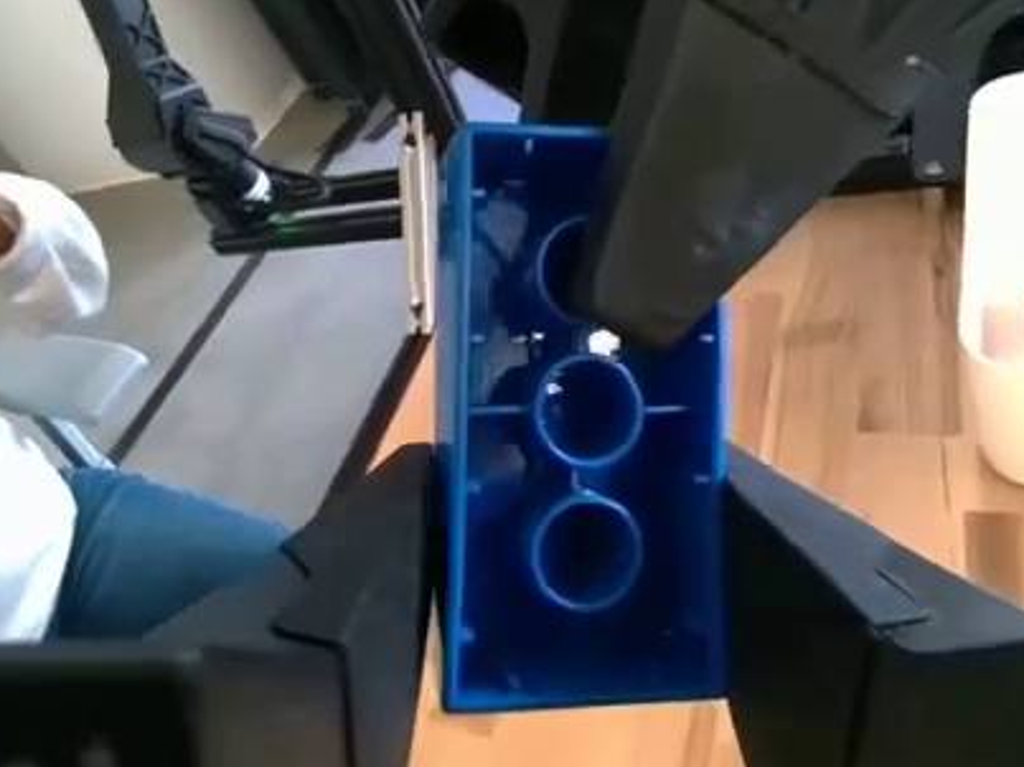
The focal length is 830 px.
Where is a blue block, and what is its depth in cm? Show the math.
Position in the image: (583, 455)
Endpoints: (580, 128), (580, 704)
Size in the image = 704 - 128 = 576 px
Physical size ≈ 6.5 cm
Depth = focal length * physical size / size in the image = 830 * 6.5 / 576 = 9.4 cm
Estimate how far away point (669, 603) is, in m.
0.10
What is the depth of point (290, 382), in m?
2.00
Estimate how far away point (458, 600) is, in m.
0.09
